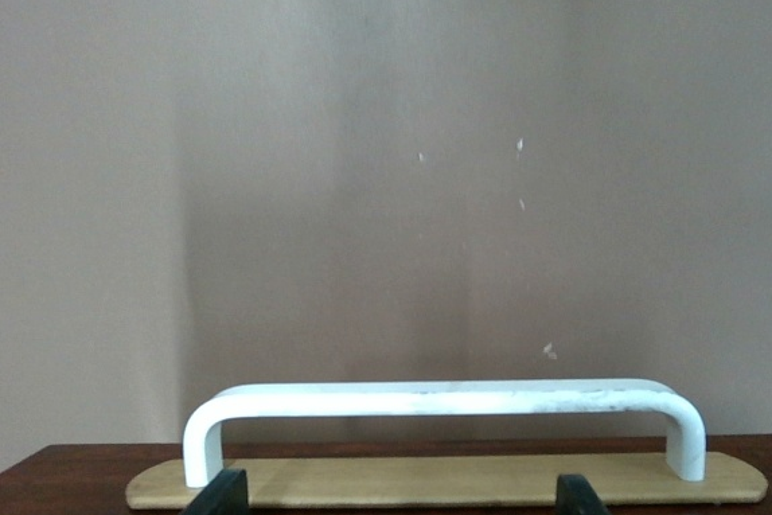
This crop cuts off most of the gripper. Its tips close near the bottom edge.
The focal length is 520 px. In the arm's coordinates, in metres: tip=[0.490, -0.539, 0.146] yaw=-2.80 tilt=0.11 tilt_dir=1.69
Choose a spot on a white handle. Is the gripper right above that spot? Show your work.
White handle: at (444, 401)
Spot straight below the gripper: (424, 355)
Gap right in the picture ≈ 0.014 m
Gap up in the picture ≈ 0.017 m (measured in the arm's xy plane; from this camera angle, the point appears below the landing spot)
Picture right, in the arm's axes = (cos(yaw), sin(yaw)) = (cos(-2.80), sin(-2.80)) = (-0.942, -0.335)
Picture up, in the arm's axes = (-sin(yaw), cos(yaw)) = (0.335, -0.942)
Move = gap right * picture right + gap up * picture up = 0.014 * (-0.942, -0.335) + 0.017 * (0.335, -0.942) = (-0.007, -0.021) m
New position = tip + move = (0.490, -0.539) + (-0.007, -0.021) = (0.483, -0.560) m
Distance to move = sqrt((-0.007)^2 + (-0.021)^2) = 0.022 m
Lined up (within 0.02 m)? 0.022 >= 0.02, so no
